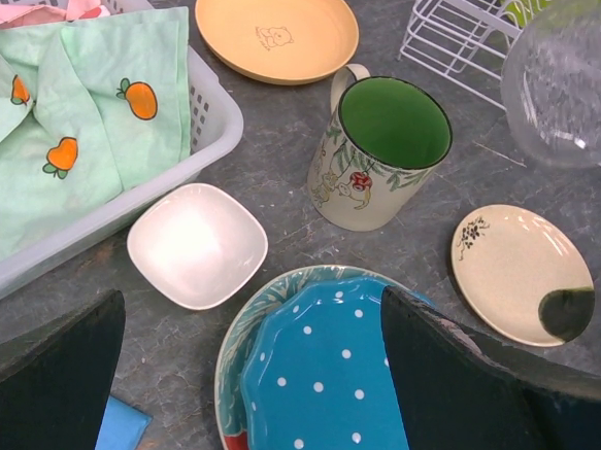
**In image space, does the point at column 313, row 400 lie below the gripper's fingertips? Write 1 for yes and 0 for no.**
1

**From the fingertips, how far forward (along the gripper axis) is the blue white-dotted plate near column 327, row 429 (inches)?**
0.9 inches

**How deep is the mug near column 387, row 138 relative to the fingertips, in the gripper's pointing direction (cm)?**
27.7 centimeters

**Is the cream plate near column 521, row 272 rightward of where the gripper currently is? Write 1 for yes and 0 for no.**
1

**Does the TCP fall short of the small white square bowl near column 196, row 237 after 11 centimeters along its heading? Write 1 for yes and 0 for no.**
1

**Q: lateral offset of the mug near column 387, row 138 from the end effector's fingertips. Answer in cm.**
13.3 centimeters right

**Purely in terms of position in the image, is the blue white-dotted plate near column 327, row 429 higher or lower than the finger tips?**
lower

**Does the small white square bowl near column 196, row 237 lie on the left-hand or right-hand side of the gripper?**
left

